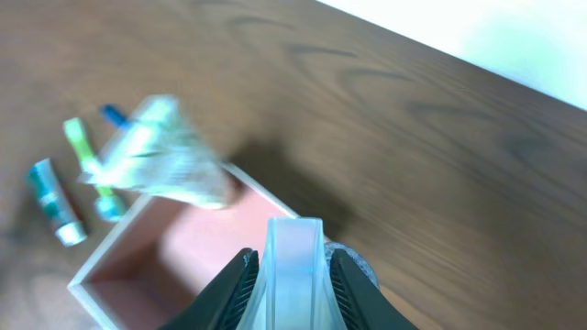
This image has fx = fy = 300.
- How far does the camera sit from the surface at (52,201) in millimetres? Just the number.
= 405
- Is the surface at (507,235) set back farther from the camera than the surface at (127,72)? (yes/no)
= no
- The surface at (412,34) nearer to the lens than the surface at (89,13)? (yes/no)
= yes
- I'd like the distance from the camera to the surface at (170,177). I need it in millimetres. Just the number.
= 245
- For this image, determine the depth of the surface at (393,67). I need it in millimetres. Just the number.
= 429
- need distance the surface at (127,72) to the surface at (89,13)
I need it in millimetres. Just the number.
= 156
